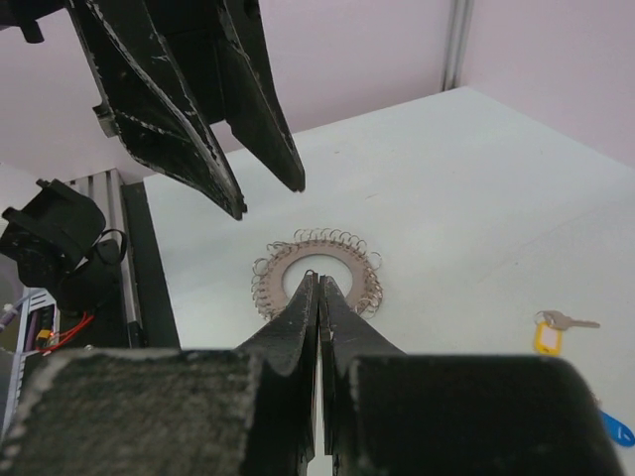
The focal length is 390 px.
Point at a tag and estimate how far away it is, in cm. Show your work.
Pixel: (548, 341)
Edges: (535, 336), (561, 341)
Size in the image = sqrt((561 - 535)**2 + (341 - 336)**2) = 26 px
Actual size ~ 2.5 cm
Depth = focal length * actual size / size in the image = 390 * 2.5 / 26 = 37.5 cm
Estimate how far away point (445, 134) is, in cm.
70.1
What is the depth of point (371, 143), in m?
0.69
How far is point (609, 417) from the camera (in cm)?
33.2
